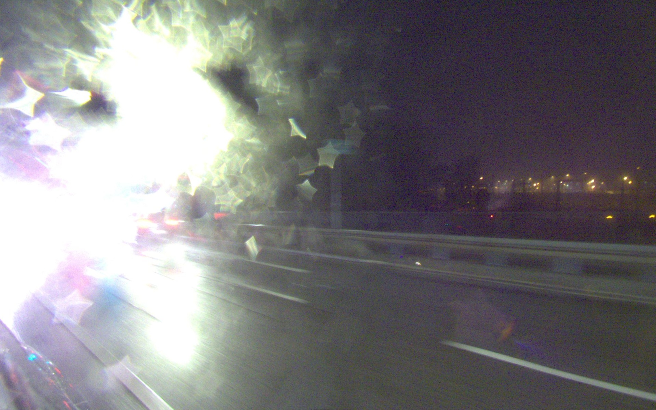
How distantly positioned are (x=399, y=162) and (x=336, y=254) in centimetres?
1512

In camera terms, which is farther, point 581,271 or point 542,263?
point 542,263

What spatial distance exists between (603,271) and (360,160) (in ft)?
47.2

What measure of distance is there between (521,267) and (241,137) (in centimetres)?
2531

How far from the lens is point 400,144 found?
57.6 metres

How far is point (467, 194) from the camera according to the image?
66628mm

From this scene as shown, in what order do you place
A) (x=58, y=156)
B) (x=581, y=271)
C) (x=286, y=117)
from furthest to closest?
(x=58, y=156) → (x=581, y=271) → (x=286, y=117)

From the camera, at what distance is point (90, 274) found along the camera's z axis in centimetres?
799

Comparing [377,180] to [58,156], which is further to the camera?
[58,156]

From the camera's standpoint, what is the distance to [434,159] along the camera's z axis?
55.5 m

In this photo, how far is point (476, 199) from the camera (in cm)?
6037

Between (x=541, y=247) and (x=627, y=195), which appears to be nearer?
(x=541, y=247)

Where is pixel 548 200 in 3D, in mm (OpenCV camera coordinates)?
(24079, -326, 36392)

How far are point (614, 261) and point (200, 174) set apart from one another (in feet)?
78.1

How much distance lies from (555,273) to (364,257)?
4.41 m

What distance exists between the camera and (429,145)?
5115 centimetres

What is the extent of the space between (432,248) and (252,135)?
81.3ft

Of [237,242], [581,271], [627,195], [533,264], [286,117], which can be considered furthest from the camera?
[627,195]

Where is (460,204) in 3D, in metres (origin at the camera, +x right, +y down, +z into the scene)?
(28.12, 0.14, 69.67)

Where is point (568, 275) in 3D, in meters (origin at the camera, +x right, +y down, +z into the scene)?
(4.69, 1.32, 6.52)

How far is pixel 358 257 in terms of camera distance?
9.50 m

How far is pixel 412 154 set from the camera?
5555 centimetres

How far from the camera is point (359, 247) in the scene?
1018cm
